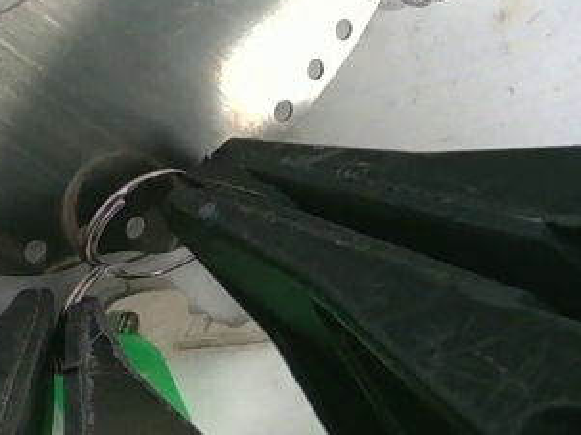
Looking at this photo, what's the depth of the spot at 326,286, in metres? 0.107 metres.
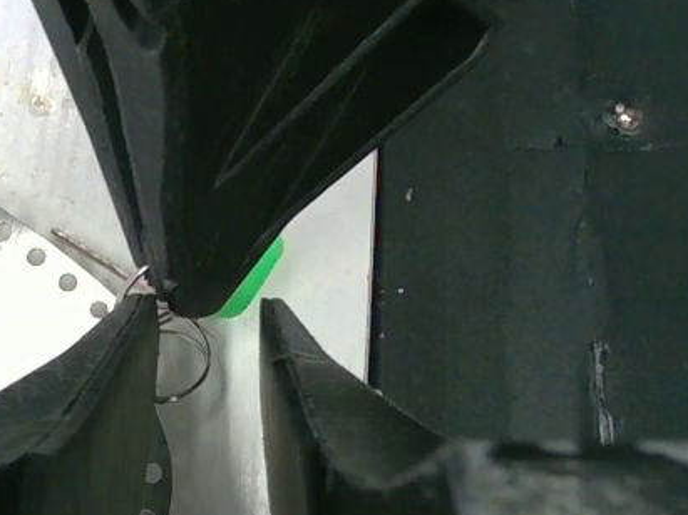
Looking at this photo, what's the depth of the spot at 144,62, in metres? 0.087 metres.
